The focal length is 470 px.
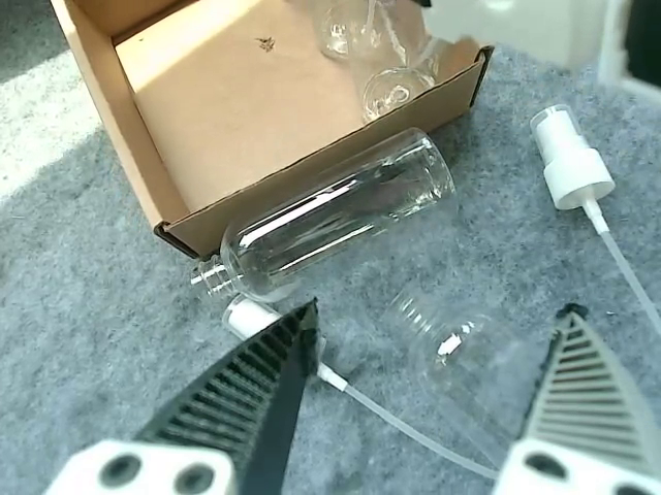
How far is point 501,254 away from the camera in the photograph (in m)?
0.200

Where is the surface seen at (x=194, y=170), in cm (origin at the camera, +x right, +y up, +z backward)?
(-6.7, 3.8, -23.2)

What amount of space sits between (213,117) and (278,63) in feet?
0.146

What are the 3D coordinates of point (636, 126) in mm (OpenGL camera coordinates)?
(137, 54, -209)

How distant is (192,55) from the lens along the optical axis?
0.254 m

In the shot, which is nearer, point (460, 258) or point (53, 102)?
point (460, 258)

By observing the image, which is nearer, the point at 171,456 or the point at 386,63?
the point at 171,456

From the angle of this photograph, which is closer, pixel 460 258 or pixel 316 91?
pixel 460 258

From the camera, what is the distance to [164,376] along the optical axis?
205mm

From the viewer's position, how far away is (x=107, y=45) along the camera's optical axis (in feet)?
0.830

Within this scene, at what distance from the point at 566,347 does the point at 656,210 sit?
5.14 inches

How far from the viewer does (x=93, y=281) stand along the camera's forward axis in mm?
224

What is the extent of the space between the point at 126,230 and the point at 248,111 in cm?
8.5

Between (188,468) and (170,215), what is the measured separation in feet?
0.441

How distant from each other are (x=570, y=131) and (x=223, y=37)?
0.595ft

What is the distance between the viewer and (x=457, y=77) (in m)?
0.187

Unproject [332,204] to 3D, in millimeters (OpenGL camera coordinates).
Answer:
(1, 17, -190)

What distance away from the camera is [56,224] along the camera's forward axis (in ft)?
0.775

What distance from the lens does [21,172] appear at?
250mm

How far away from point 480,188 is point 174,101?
0.162 m

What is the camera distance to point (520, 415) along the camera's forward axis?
0.594 feet

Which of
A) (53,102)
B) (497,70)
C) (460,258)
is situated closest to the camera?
(460,258)

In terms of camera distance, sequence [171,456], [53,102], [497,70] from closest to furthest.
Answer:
[171,456]
[497,70]
[53,102]
